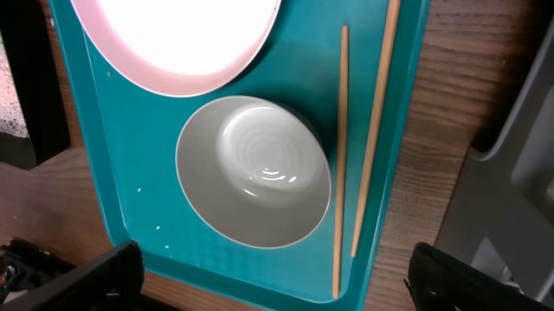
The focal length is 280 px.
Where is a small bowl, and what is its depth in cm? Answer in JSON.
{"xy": [255, 174], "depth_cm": 24.9}
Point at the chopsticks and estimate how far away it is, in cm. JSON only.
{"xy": [342, 155], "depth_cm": 21.8}
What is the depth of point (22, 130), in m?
0.346
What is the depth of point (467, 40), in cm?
17.1
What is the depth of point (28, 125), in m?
0.280
